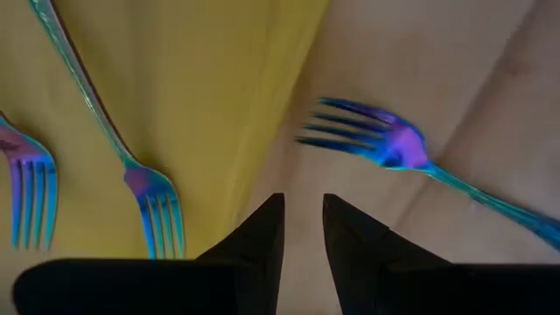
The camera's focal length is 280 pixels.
Prompt: For a person standing opposite the camera and facing it, which side of the blue-teal fork at (152,188) is the iridescent fork at (30,157) on from their point of view, right or left?
Response: Right

Prompt: Drawing a vertical divider line midway between the blue-teal fork at (152,188) and the iridescent fork at (30,157), which side of it is the iridescent fork at (30,157) on, left or right?
Response: Left

